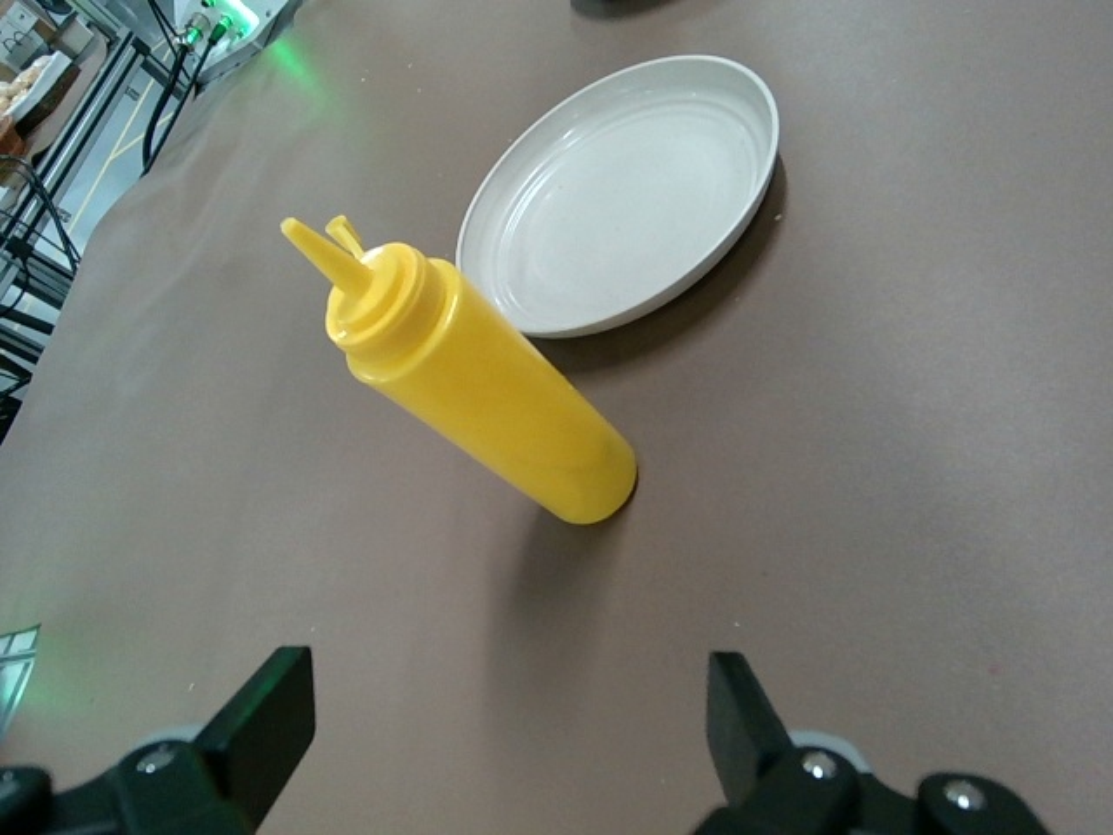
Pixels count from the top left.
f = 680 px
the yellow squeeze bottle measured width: 44 millimeters
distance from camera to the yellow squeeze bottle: 204 millimeters
